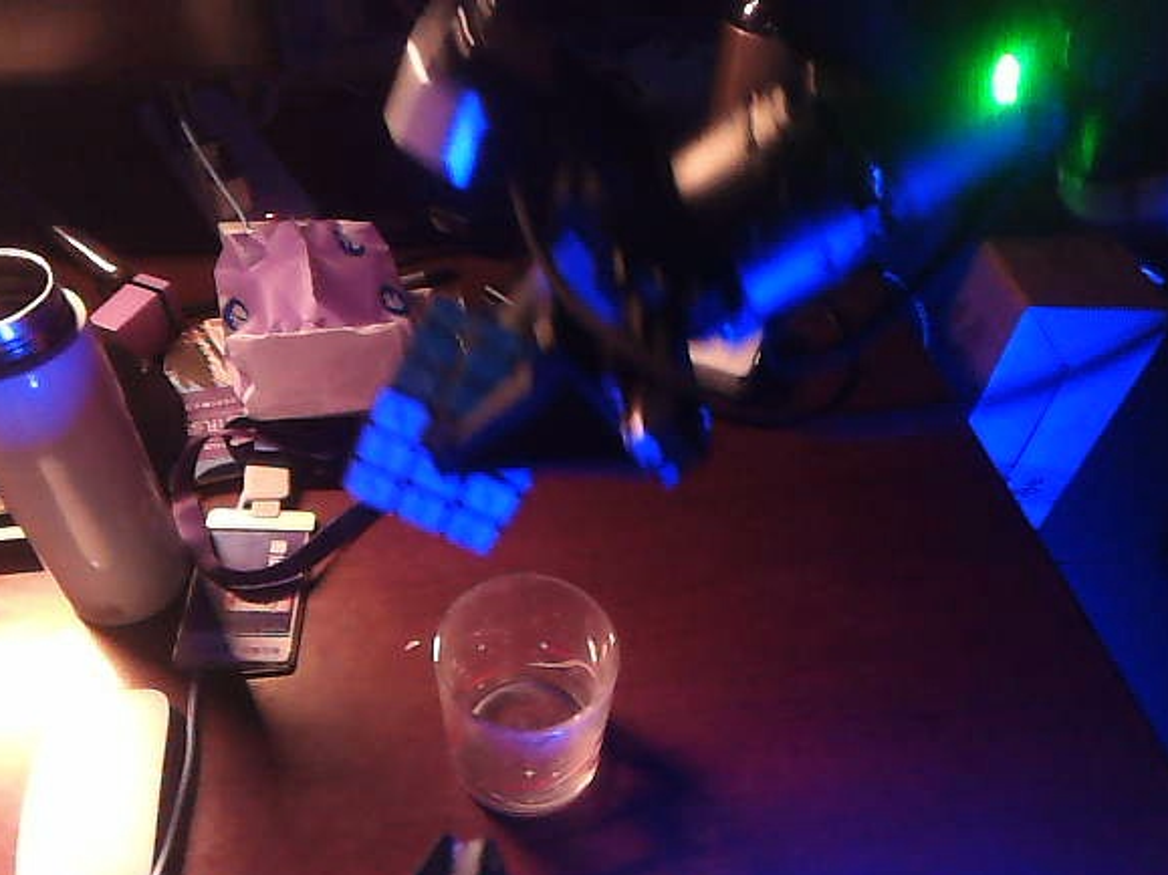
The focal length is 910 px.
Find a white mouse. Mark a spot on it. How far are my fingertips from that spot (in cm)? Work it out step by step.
Where the fingertips would meet: pixel (464, 853), depth ≈ 9.5 cm
White mouse: pixel (89, 811), depth ≈ 41.5 cm
Forward = object depth − fingertip depth = 41.5 − 9.5 = 32.0 cm
Right of the fingertips ≈ -20.0 cm
Down from the fingertips ≈ 10.9 cm
Straight-line distance = √(forward² + right² + down²) = √(32.0² + (-20.0)² + 10.9²) = 39.3 cm
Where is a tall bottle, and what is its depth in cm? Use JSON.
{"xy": [27, 388], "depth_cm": 37.0}
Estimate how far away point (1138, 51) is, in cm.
21.4
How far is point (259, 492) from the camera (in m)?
0.549
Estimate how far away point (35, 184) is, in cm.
74.0
